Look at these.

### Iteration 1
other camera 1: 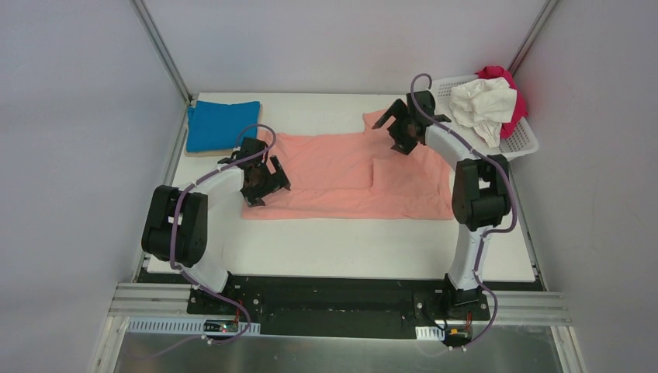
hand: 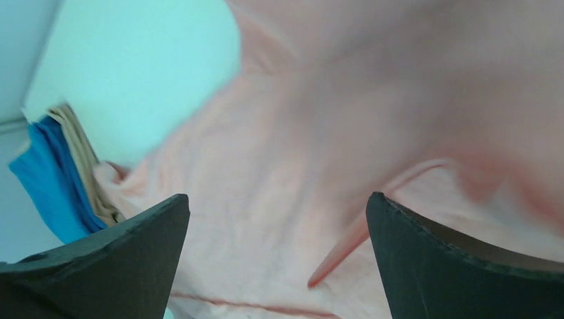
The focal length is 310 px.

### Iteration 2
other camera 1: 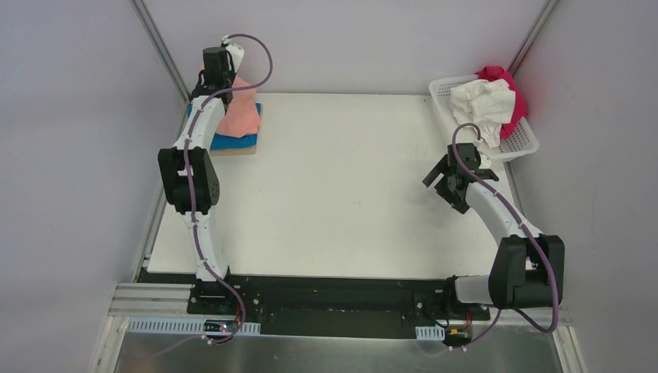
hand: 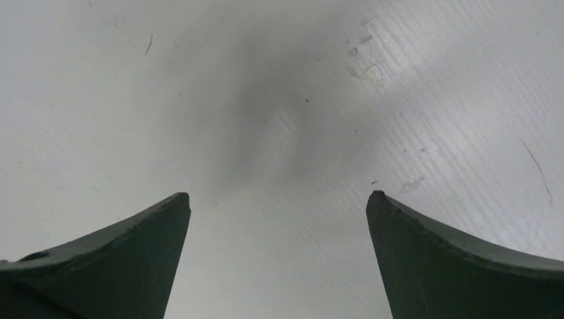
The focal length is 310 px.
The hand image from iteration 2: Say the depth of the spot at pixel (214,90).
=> The camera's distance to the spot at pixel (214,90) comes out to 20.6 cm.
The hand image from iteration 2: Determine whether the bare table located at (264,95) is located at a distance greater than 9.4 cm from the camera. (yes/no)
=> yes
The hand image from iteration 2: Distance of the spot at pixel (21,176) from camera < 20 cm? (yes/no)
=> no
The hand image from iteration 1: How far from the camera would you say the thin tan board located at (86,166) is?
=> From the lens, the thin tan board located at (86,166) is about 46.5 cm away.
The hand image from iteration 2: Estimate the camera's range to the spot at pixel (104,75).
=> The distance from the camera to the spot at pixel (104,75) is 21.7 cm.
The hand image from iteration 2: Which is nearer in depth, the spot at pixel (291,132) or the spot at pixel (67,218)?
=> Looking at the spot at pixel (291,132) and the spot at pixel (67,218), what sits nearer the lens is the spot at pixel (291,132).
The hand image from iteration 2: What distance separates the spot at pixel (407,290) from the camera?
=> The spot at pixel (407,290) lies at roughly 10.4 cm from the camera.
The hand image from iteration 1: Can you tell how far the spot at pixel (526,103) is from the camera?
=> Judging by eye, the spot at pixel (526,103) is 14.9 cm from the camera.
